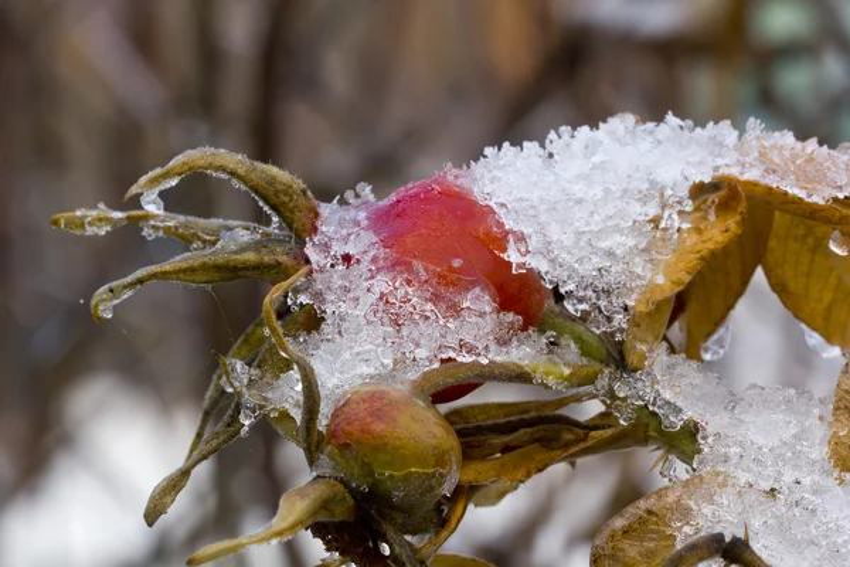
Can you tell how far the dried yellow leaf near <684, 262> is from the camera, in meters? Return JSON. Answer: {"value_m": 0.134}
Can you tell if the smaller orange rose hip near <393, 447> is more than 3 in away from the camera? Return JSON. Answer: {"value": true}
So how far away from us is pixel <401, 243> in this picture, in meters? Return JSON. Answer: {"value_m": 0.132}
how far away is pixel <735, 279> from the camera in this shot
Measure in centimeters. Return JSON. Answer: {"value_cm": 14.4}
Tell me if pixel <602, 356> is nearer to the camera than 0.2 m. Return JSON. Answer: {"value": true}
